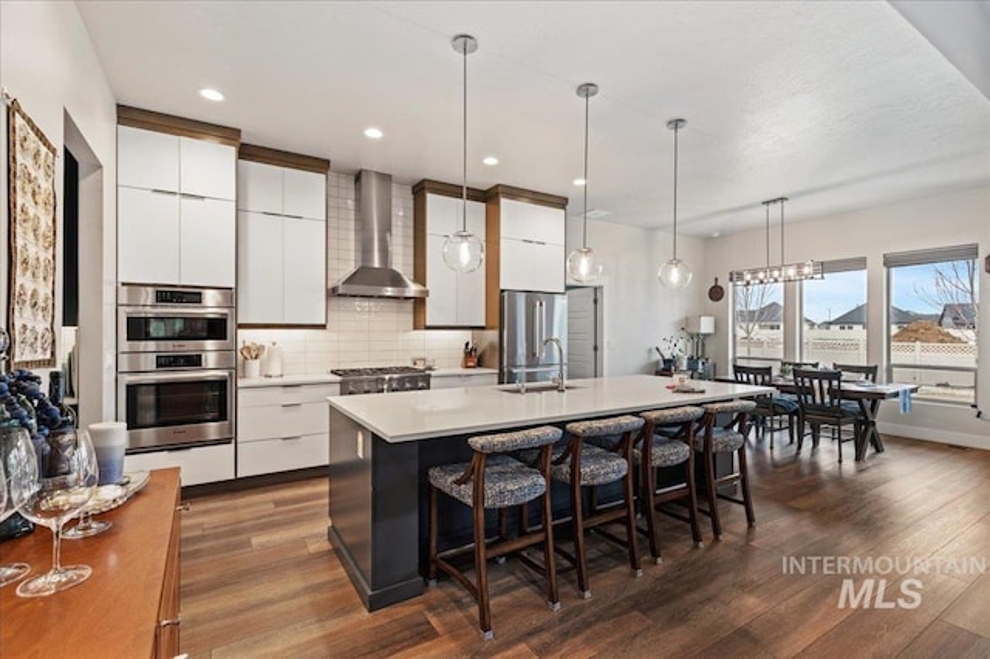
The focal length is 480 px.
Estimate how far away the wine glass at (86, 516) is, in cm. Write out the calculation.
Endpoints: (95, 425), (68, 539)
Actual span ~ 29.3 cm
Apparent span = sqrt((95 - 68)**2 + (539 - 425)**2) = 117 px
Distance = focal length * actual span / apparent span = 480 * 29.3 / 117 = 120.2 cm
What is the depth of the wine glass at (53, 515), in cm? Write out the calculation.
Endpoints: (61, 434), (53, 594)
Actual span ~ 34.6 cm
Apparent span = sqrt((61 - 53)**2 + (594 - 434)**2) = 160 px
Distance = focal length * actual span / apparent span = 480 * 34.6 / 160 = 103.8 cm
